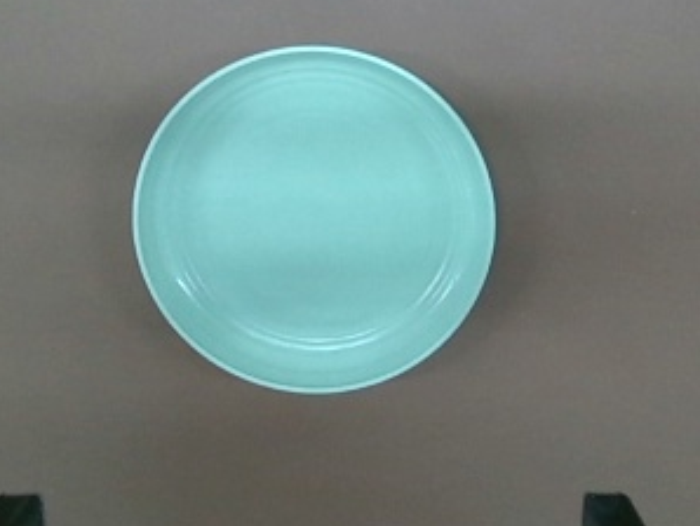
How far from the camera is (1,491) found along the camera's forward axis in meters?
0.579

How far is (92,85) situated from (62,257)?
0.102m

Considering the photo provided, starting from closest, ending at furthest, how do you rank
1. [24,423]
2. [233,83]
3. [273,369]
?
[233,83]
[273,369]
[24,423]

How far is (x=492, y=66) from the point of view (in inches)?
19.36

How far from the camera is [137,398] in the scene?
0.558m

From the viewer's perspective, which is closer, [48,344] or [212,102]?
[212,102]

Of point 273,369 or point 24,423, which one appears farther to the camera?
point 24,423

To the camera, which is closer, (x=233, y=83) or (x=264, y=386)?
(x=233, y=83)

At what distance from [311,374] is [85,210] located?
0.159m

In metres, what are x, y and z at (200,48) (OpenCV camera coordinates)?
(-0.081, -0.118, 0.490)

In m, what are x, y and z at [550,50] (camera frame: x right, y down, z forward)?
(0.110, -0.117, 0.488)

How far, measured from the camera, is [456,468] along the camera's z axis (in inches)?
22.50

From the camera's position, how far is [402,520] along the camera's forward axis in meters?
0.583

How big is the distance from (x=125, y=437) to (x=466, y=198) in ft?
0.831

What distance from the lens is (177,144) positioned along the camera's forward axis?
49.0cm

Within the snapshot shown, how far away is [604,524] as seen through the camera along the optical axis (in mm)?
141

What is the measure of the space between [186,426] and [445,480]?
0.161 meters

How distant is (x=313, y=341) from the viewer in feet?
1.753

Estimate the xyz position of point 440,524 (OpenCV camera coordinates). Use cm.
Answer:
(5.7, 16.2, 58.4)

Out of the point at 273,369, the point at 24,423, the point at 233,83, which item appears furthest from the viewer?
the point at 24,423

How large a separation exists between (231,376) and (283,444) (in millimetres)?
54

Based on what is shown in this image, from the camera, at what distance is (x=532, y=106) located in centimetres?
49.8

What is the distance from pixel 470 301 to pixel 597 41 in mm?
159
